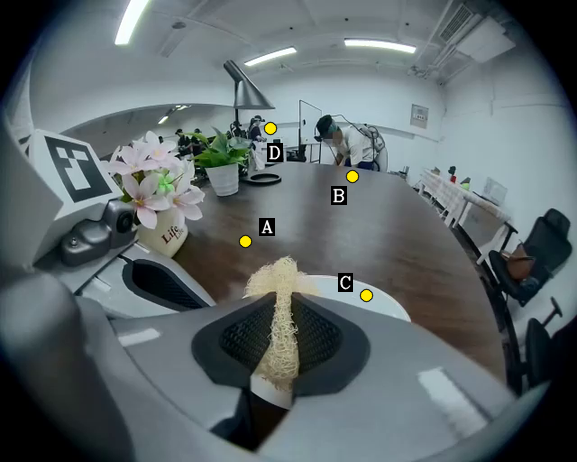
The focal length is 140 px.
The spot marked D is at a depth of 389.4 centimetres.
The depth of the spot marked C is 12.6 centimetres.
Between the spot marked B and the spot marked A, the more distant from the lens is the spot marked B.
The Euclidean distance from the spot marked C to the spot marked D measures 513.4 centimetres.
